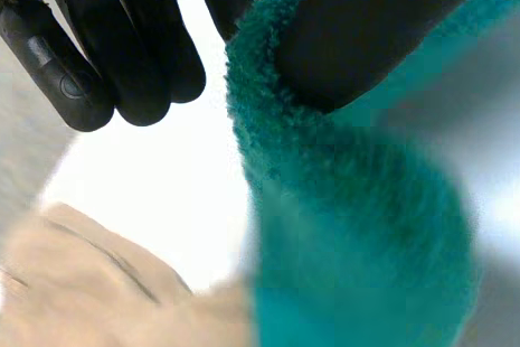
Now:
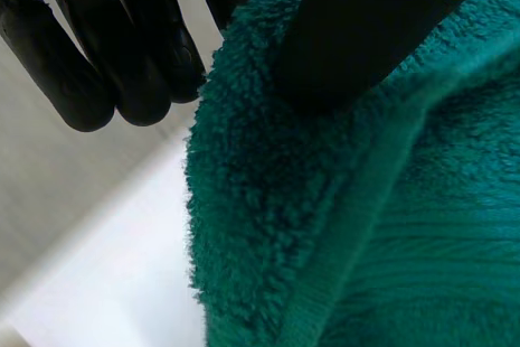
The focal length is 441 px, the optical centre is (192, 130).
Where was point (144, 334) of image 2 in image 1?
[158, 169]
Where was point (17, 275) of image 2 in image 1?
[47, 165]
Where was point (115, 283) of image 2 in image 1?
[128, 143]
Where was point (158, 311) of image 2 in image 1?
[166, 150]
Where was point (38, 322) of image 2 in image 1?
[74, 193]
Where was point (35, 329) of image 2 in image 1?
[73, 198]
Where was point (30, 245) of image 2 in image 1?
[51, 138]
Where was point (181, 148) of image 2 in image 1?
hidden
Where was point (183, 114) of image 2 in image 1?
out of view
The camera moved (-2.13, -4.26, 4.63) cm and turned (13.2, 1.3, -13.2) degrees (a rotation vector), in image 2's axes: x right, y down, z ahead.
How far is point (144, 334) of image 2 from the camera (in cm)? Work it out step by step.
In image 1: (158, 169)
Lens distortion: small
Corrected for the turn = (158, 169) rotated by (-13.2, -1.3, 13.2) degrees = (126, 264)
Shift in y = 264 − 334 = -70 px
Pixels from centre = 264 − 130 = 134 px
Depth = (focal length × move down − pixels from centre × move ahead) / shift = (441 × (-4.26) − 134 × 4.63) / (-70) = (-1878.66 − 620.42) / (-70) = -2499.08 / (-70) = 35.7 cm
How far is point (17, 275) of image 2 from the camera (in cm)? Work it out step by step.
In image 1: (47, 165)
Lens distortion: small
Corrected for the turn = (47, 165) rotated by (-13.2, -1.3, 13.2) degrees = (14, 233)
Shift in y = 233 − 275 = -42 px
Pixels from centre = 233 − 130 = 103 px
Depth = (focal length × move down − pixels from centre × move ahead) / shift = (441 × (-4.26) − 103 × 4.63) / (-42) = (-1878.66 − 476.89) / (-42) = -2355.55 / (-42) = 56.1 cm
